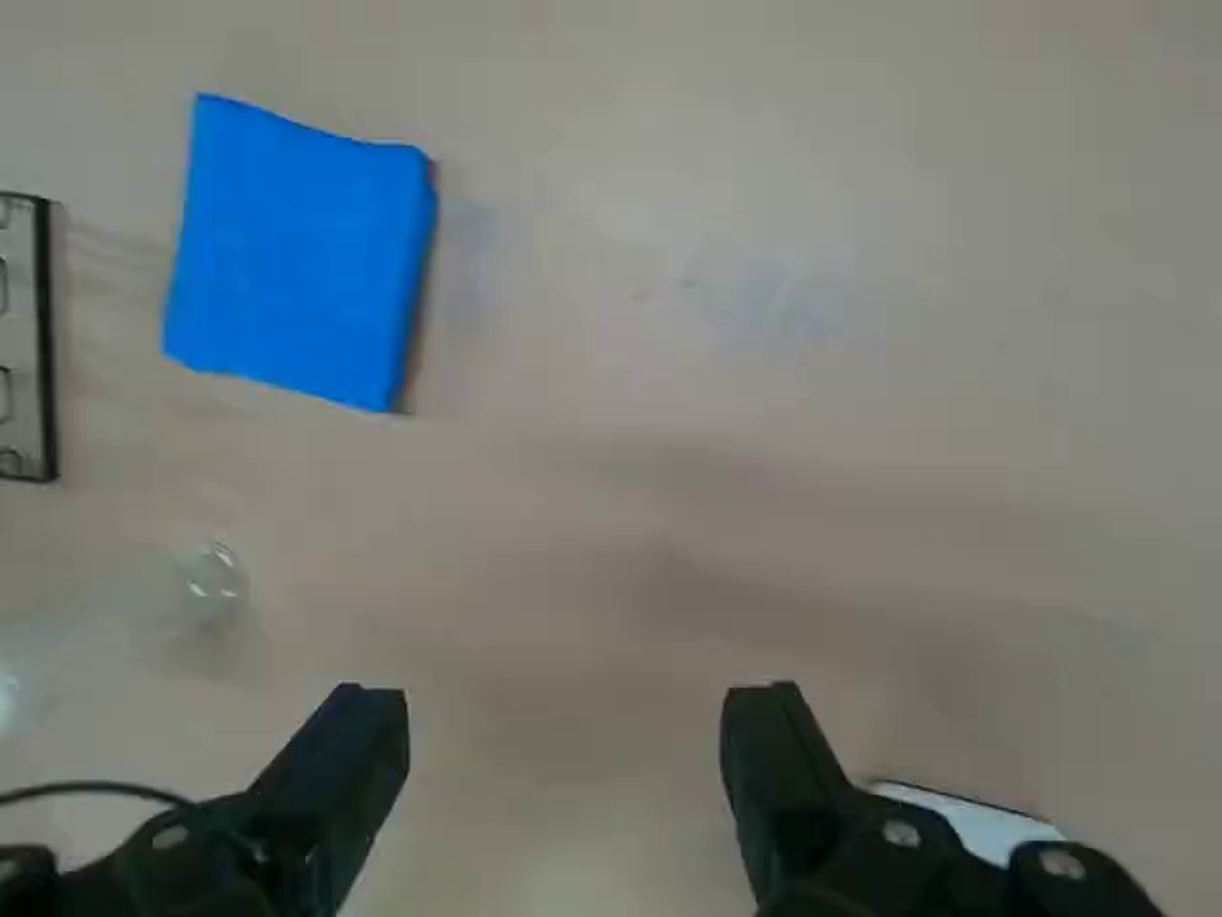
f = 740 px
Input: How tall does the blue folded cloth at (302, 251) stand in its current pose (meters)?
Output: 0.038 m
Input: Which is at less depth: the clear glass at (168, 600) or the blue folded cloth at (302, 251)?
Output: the blue folded cloth
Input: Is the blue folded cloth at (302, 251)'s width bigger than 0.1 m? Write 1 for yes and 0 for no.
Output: 1
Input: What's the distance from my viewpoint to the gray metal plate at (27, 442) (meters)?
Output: 0.601 m
